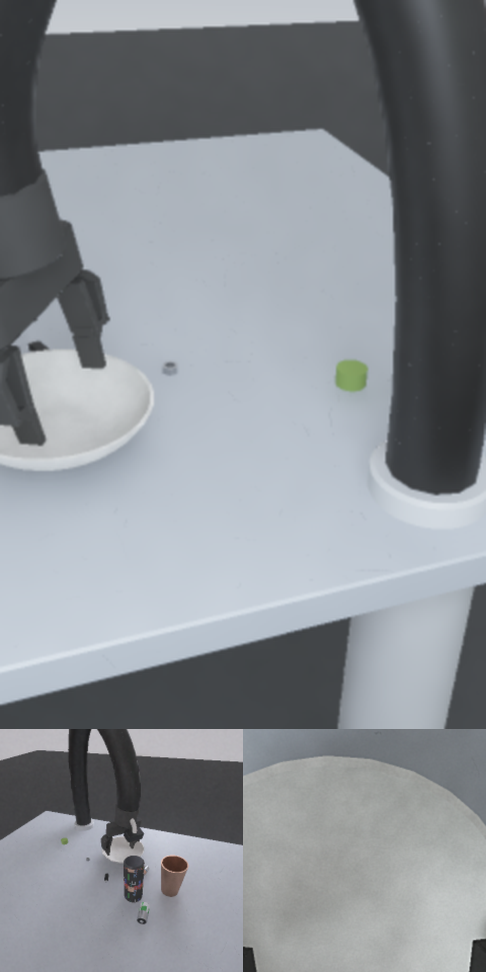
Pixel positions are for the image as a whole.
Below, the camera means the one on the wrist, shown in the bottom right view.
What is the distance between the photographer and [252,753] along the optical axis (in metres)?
0.106

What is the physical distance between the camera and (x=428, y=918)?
4.97 inches

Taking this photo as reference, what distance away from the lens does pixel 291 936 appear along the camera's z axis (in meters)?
0.122

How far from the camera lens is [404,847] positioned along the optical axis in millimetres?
113

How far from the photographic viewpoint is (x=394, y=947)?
130 mm

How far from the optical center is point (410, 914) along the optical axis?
127 millimetres

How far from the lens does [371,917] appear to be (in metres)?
0.125

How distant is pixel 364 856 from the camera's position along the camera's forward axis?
0.118 metres

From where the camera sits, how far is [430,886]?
0.394 ft
